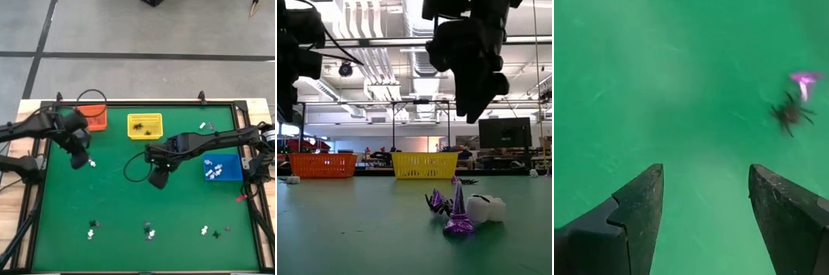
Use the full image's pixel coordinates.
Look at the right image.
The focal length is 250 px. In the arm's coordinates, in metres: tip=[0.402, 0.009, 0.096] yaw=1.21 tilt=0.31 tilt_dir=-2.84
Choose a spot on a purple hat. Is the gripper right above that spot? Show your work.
Purple hat: at (803, 78)
Going straight down, the gripper lands at: (724, 145)
Gap right in the picture ≈ 0.059 m
Gap up in the picture ≈ 0.052 m
Picture right, in the arm's axes = (cos(yaw), sin(yaw)) = (cos(1.21), sin(1.21)) = (0.353, 0.936)
Picture up, in the arm's axes = (-sin(yaw), cos(yaw)) = (-0.936, 0.353)
Move = gap right × picture right + gap up × picture up = 0.059 × (0.353, 0.936) + 0.052 × (-0.936, 0.353) = (-0.028, 0.074) m
Target = tip + move = (0.402, 0.009) + (-0.028, 0.074) = (0.374, 0.083) m
Distance to move = √((-0.028)² + 0.074²) = 0.079 m
Lined up (within 0.02 m)? 0.079 ≥ 0.02, so no
